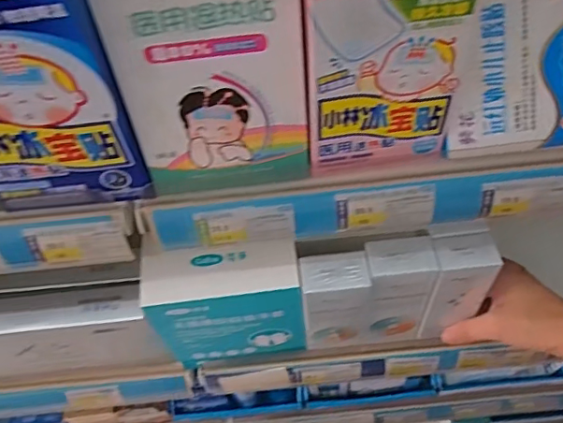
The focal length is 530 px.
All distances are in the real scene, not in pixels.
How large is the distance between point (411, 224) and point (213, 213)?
0.14 m

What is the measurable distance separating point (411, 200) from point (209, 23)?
176 mm

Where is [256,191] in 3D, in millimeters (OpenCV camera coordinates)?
(-16, -13, 347)

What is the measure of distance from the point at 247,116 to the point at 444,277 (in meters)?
0.20

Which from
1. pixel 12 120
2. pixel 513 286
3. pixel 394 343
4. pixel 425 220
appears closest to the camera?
pixel 12 120

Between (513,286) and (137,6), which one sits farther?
(513,286)

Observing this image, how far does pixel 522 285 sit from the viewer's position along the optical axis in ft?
1.45

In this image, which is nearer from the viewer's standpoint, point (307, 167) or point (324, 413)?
point (307, 167)

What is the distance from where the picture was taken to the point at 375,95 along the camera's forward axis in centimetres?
30.0

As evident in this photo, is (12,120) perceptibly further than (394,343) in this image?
No

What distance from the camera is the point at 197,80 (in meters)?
0.29

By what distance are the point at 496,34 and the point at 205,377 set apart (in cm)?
38.9

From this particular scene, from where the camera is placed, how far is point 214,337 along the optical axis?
459 millimetres

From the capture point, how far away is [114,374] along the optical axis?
0.49 m

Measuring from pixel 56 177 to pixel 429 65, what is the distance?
9.01 inches

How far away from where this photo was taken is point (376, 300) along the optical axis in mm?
416

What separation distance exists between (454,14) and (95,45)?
0.18 m

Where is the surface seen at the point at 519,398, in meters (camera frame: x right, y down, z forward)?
(0.305, 0.239, 0.680)

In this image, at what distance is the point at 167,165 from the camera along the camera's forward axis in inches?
13.00

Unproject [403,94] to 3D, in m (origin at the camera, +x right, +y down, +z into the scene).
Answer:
(0.069, -0.066, 0.302)

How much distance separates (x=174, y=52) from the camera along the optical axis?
27.6 centimetres

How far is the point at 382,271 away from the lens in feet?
1.29

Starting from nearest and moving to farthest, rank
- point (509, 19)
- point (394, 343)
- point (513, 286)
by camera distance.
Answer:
point (509, 19), point (513, 286), point (394, 343)
